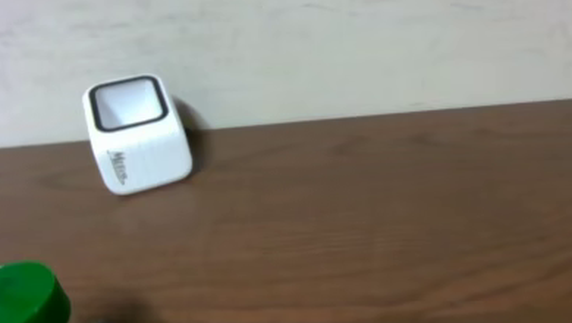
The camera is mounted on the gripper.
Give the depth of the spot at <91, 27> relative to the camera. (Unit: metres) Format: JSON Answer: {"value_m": 0.589}
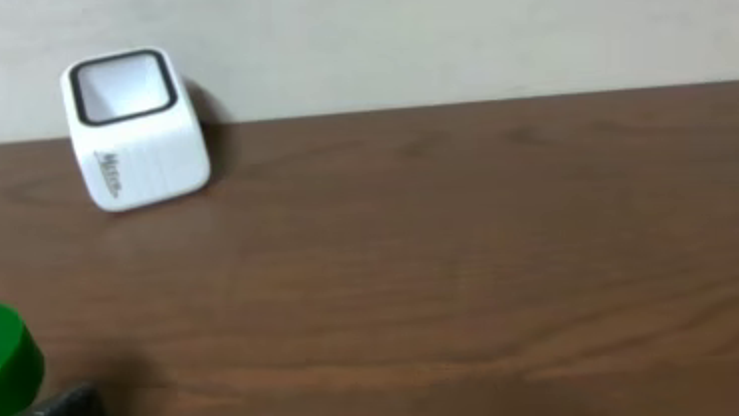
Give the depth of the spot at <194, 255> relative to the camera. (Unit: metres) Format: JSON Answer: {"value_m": 0.439}
